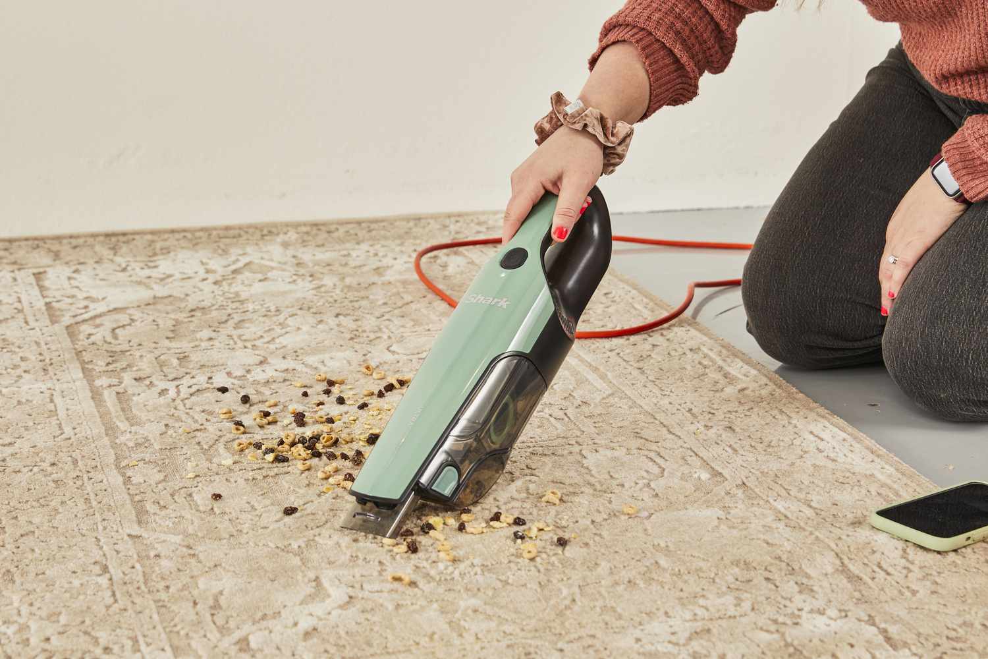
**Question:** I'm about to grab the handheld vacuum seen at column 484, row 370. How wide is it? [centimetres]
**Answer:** about 11.3 cm

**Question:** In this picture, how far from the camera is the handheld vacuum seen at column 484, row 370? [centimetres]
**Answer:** about 145.8 cm

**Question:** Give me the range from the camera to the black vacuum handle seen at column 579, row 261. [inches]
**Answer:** about 60.0 in

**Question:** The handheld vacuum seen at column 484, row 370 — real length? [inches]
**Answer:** about 15.3 in

